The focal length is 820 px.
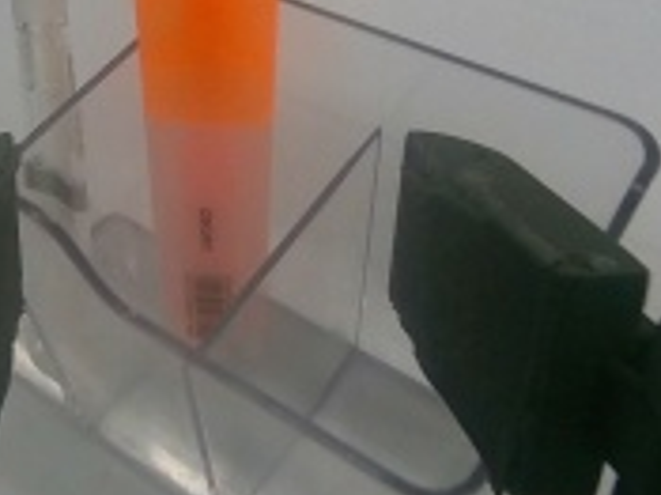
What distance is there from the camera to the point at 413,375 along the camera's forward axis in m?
0.21

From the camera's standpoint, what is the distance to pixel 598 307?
0.270 ft

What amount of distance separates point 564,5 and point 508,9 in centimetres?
1.9

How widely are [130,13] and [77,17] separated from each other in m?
0.01

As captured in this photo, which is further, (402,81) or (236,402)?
(402,81)

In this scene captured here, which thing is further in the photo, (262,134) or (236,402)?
(262,134)

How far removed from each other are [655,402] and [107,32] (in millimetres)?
129

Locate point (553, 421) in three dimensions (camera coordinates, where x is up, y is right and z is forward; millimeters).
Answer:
(-17, 21, 86)

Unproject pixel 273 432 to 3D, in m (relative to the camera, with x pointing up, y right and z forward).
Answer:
(-0.026, -0.008, 0.119)

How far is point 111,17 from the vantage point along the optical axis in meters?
0.17

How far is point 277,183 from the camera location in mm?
165

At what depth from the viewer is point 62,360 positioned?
16.9 cm

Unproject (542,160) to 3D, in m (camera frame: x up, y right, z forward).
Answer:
(0.014, 0.032, 0.140)

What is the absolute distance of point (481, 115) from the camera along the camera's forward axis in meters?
0.14

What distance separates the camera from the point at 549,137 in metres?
0.14

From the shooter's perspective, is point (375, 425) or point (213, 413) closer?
point (213, 413)

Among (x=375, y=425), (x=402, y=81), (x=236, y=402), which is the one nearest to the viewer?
(x=236, y=402)

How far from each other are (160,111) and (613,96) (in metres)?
0.18

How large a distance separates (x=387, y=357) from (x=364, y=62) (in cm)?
9.3

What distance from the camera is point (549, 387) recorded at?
8.5 cm

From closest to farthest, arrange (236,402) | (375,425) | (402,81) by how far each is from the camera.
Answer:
(236,402), (402,81), (375,425)

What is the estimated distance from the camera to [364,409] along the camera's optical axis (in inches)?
8.20
